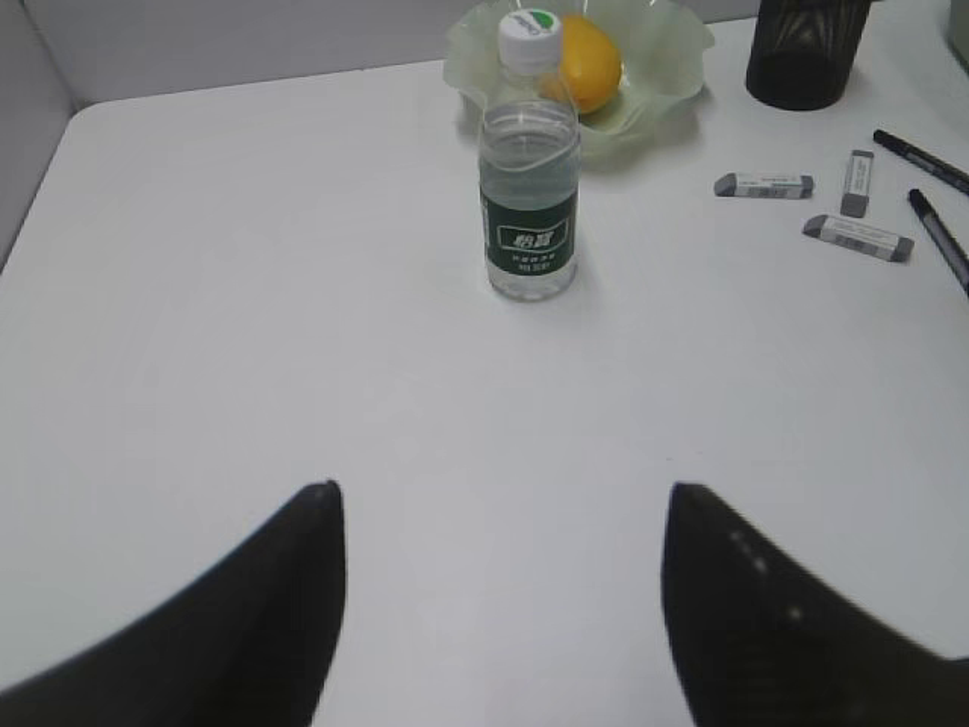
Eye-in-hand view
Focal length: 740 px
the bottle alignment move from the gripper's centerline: Right: 2.0 cm; up: 2.3 cm.
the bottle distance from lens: 40.5 cm.
